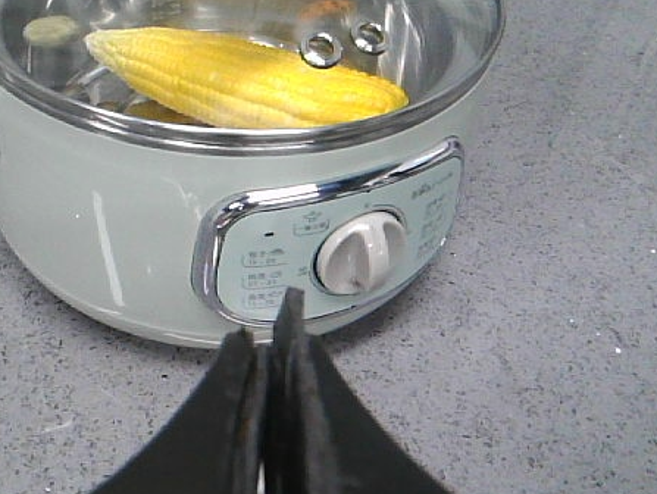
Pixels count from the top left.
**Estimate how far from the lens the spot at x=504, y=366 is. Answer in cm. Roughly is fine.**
~36 cm

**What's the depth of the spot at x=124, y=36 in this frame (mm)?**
~369 mm

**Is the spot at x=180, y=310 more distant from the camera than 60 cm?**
no

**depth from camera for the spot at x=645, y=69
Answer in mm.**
~568 mm

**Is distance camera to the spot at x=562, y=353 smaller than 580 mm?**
yes

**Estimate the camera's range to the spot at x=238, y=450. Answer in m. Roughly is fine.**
~0.08 m

